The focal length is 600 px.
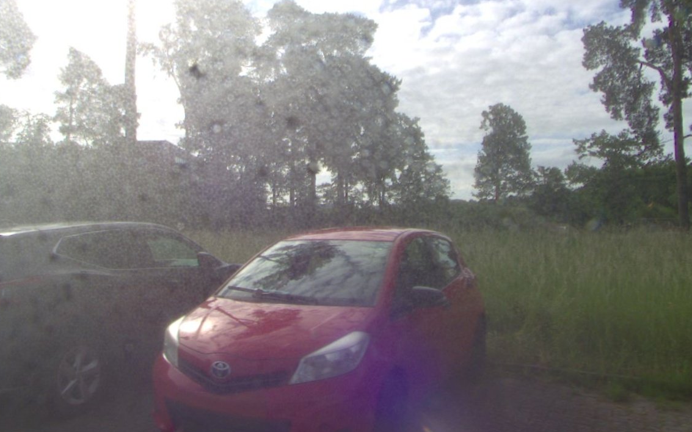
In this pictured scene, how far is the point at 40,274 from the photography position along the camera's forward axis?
14.7ft

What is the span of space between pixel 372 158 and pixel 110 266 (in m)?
44.5

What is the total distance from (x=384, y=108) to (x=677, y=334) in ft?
151

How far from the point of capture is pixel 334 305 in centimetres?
413

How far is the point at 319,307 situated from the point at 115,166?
63555 millimetres

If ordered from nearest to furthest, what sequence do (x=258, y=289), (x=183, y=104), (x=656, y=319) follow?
(x=258, y=289) → (x=656, y=319) → (x=183, y=104)

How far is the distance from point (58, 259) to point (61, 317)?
51cm

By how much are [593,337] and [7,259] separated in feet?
18.9

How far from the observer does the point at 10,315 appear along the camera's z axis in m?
4.26

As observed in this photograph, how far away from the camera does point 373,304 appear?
4207mm

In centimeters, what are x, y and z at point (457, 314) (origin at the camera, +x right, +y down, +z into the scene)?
(93, 81, 528)

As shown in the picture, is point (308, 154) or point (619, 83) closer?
point (619, 83)

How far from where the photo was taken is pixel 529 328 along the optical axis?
7.22 meters

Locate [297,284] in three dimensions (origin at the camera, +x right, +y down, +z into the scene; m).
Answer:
(-0.49, 0.64, 5.83)

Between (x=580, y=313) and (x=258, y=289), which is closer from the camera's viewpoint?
(x=258, y=289)

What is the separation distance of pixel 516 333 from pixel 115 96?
65.5m

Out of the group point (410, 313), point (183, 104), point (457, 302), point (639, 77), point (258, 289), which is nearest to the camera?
point (410, 313)

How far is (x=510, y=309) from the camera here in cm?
807

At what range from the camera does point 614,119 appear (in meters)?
44.0

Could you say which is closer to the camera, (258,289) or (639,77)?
(258,289)

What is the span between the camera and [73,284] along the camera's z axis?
15.1ft

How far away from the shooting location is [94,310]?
192 inches

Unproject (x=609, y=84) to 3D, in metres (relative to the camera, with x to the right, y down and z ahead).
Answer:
(17.96, -8.75, 44.41)
